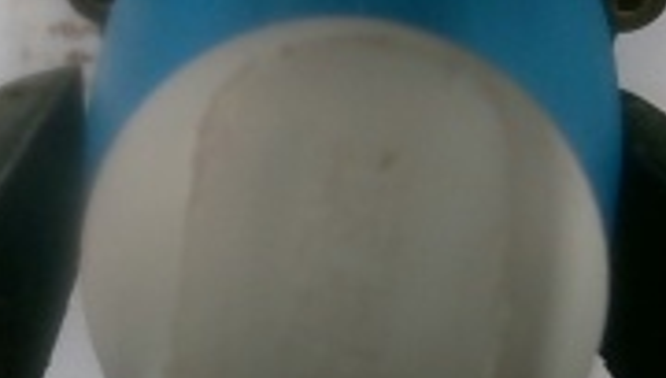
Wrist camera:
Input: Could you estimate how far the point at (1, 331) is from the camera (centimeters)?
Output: 7.3
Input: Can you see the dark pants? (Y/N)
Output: N.
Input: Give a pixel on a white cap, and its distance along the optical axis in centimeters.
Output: (353, 283), 6.0 centimetres
